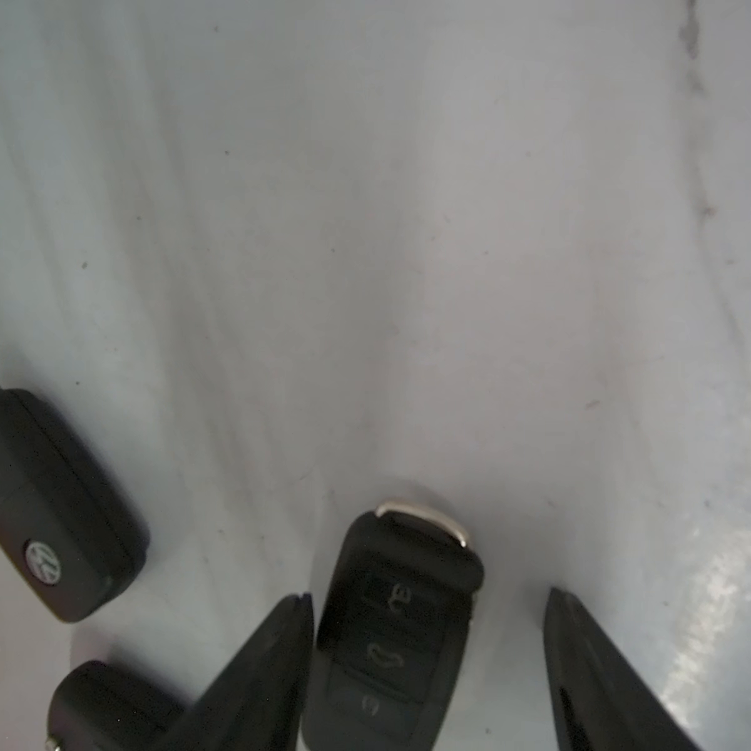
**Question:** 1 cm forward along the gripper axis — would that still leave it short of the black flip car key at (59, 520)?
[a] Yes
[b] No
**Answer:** a

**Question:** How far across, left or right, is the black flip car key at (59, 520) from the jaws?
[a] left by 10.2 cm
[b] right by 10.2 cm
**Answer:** a

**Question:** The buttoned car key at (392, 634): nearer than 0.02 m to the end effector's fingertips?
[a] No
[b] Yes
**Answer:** b

